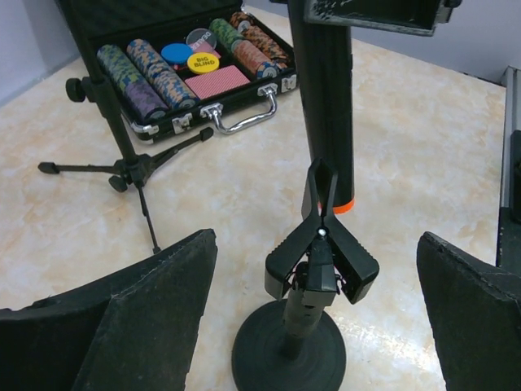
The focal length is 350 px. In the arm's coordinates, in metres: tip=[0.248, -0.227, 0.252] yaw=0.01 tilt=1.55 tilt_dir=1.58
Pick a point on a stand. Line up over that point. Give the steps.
Stand: pixel (288, 349)
Where the gripper would land: (309, 260)
Error right in the image ≈ -0.005 m
Error up in the image ≈ 0.012 m, ignoring height (the point only appears below the landing spot because of the viewpoint)
Image right, in the arm's axes = (cos(yaw), sin(yaw)) = (cos(0.01), sin(0.01)) = (1.000, 0.010)
Image up, in the arm's axes = (-sin(yaw), cos(yaw)) = (-0.010, 1.000)
Move = error right × image right + error up × image up = -0.005 × (1.000, 0.010) + 0.012 × (-0.010, 1.000) = (-0.005, 0.012) m
Goal = tip + move = (0.248, -0.227) + (-0.005, 0.012) = (0.243, -0.215) m
Length of the move = √((-0.005)² + 0.012²) = 0.013 m
Lined up before moving (within 0.02 m)? 0.013 < 0.02, so yes
